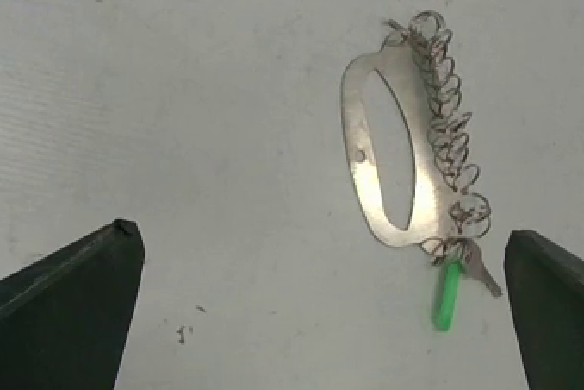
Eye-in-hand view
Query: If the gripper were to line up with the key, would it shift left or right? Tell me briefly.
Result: Confirmed: right.
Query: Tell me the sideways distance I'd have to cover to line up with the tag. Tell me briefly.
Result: Just about 0.070 m to the right.
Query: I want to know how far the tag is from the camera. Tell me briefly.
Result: About 0.442 m.
